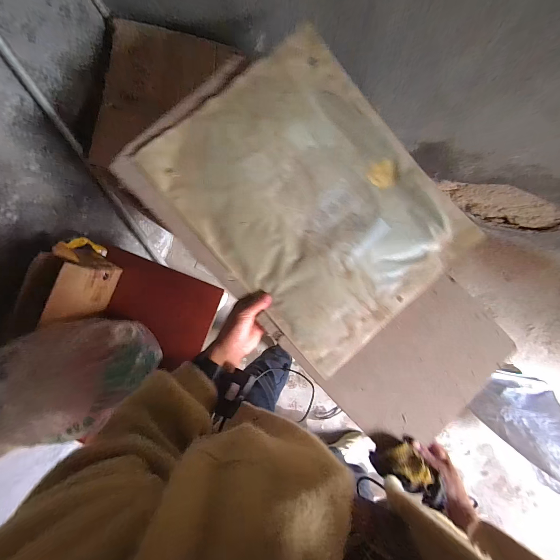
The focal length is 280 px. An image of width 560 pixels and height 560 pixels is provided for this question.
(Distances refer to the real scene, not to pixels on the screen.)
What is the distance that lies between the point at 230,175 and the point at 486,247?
1060 millimetres

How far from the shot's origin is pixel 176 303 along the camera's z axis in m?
0.945

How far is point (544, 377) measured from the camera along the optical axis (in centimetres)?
110.2

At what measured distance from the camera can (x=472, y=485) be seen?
3.772 ft

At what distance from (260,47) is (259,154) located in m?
0.191

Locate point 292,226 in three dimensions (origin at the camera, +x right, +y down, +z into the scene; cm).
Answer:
(2.1, -9.4, 48.1)

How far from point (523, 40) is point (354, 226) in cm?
35.9

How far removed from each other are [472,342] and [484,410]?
62.8 cm

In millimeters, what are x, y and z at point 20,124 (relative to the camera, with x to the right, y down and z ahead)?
(-559, -334, 595)

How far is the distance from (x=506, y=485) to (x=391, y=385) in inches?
46.45

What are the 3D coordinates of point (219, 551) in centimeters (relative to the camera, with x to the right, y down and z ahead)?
(-3.6, 16.1, 16.3)

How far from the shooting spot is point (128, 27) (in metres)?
0.623

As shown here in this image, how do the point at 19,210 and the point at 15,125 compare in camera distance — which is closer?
the point at 15,125

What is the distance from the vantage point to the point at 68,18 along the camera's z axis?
0.611 m

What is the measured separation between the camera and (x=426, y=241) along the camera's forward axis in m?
0.499

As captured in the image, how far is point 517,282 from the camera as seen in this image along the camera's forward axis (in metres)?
1.065

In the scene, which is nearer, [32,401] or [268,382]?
[32,401]

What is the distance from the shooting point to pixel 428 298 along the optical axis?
1.645 ft

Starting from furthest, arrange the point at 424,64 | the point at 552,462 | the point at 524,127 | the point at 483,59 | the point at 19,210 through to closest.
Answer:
the point at 552,462 → the point at 19,210 → the point at 524,127 → the point at 424,64 → the point at 483,59

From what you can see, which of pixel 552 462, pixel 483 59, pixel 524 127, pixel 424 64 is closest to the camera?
pixel 483 59

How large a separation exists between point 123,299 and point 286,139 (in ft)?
2.248

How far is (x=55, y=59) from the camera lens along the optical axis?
0.613 meters

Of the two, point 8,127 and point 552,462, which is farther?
point 552,462
